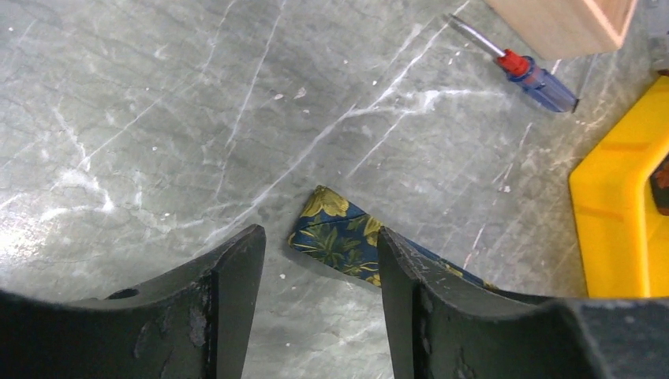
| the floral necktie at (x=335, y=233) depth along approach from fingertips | 0.020 m |
